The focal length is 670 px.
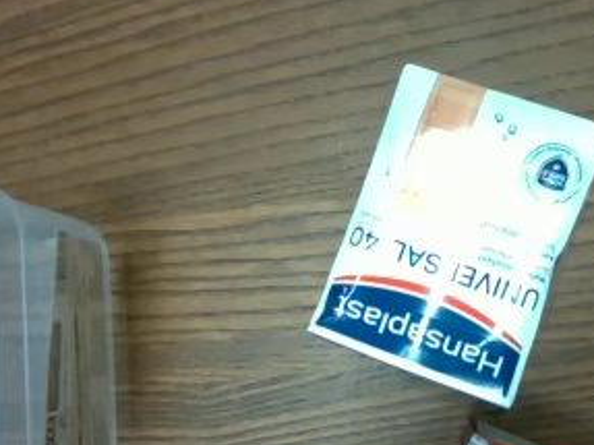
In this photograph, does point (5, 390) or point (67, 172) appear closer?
point (5, 390)

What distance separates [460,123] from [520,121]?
0.070ft

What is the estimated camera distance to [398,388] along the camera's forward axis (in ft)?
0.89

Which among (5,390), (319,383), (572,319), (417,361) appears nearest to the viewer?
(5,390)

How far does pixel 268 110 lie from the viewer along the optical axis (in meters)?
0.30

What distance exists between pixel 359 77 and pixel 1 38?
0.17 m

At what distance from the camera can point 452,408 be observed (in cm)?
26.6

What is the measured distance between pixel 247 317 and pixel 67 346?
7.5cm

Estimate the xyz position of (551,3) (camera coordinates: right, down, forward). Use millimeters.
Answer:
(107, -92, 277)

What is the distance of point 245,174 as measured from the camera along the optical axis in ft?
0.98

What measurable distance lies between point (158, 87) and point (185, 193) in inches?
1.95

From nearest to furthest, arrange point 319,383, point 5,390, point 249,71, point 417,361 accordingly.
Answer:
point 5,390 < point 417,361 < point 319,383 < point 249,71

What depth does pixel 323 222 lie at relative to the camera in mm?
289

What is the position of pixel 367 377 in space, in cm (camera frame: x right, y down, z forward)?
(3.0, 6.5, 27.6)

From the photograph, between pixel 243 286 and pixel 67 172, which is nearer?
pixel 243 286

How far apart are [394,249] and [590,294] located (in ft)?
0.29

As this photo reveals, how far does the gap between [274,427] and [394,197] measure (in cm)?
11.3

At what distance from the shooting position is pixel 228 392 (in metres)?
0.29

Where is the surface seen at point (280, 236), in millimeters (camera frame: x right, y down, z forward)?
(-6, 6, 292)

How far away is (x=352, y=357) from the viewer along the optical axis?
0.28m

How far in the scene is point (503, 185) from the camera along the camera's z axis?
234 mm

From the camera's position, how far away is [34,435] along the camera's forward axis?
0.712ft
